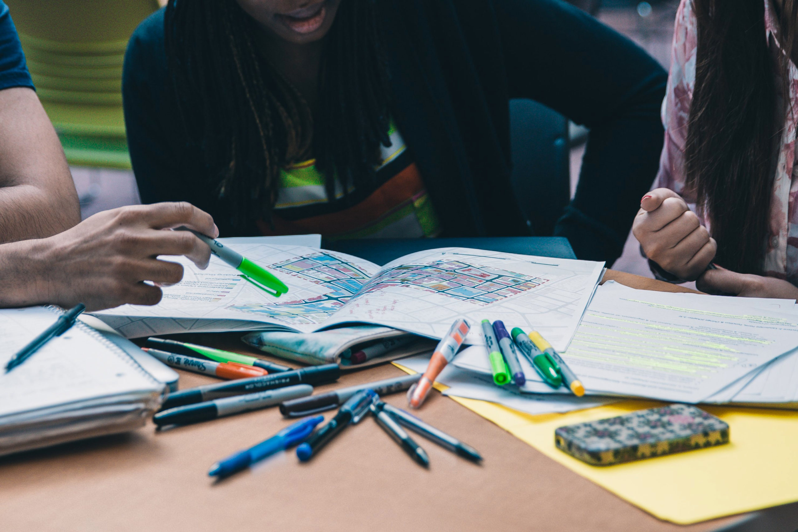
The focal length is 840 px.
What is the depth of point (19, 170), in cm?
96.9
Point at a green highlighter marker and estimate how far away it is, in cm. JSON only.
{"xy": [212, 354], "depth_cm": 69.6}
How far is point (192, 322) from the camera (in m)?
0.74
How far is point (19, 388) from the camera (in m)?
0.57
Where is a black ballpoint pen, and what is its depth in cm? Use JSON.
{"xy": [253, 385], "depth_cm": 63.4}
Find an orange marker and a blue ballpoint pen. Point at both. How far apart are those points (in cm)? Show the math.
Orange marker: at (207, 365), depth ≈ 67.6 cm
Blue ballpoint pen: at (266, 447), depth ≈ 55.7 cm
Gap across the image ≈ 7.8 cm
Depth gap = 67.6 − 55.7 = 11.9 cm
Total distance = √(gap across the image² + depth gap²) = √(7.8² + 11.9²) = 14.2 cm
